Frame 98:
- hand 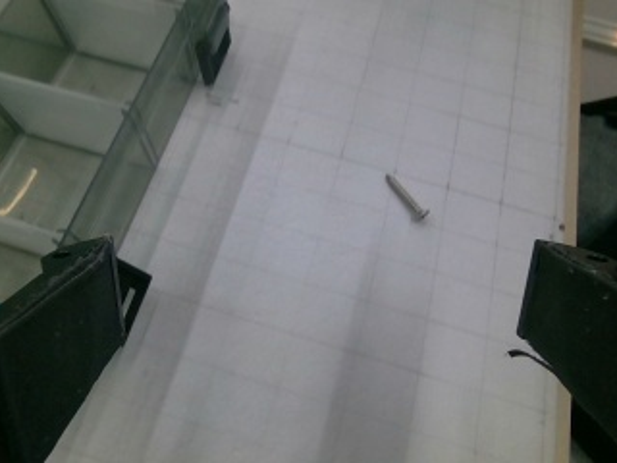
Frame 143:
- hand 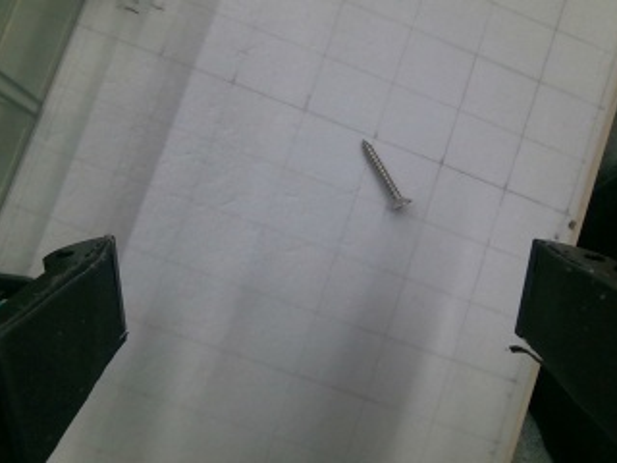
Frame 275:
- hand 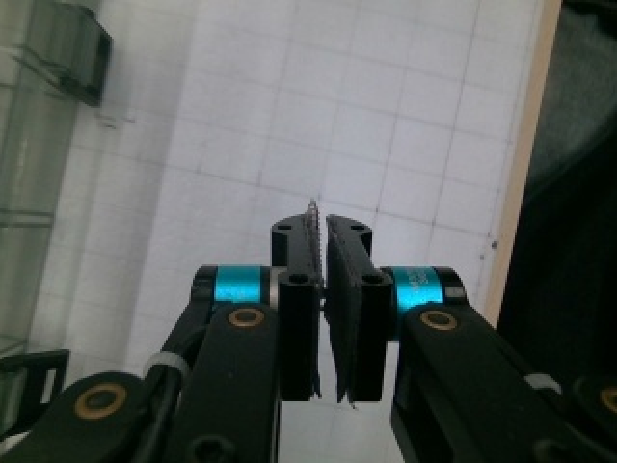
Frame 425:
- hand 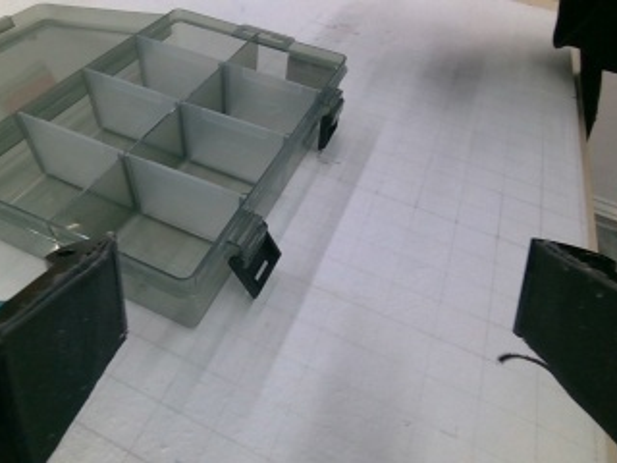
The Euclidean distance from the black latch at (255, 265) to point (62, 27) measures 0.294 metres.
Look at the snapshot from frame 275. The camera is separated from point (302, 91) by 0.163 metres.
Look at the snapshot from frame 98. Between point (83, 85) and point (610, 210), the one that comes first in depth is point (83, 85).
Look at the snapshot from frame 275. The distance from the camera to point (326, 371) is 0.164 metres.
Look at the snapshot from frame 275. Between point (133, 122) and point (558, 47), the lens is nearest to point (133, 122).
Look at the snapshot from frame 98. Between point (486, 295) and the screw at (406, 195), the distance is 0.050 metres.
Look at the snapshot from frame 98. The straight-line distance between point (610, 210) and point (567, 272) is 0.268 metres.
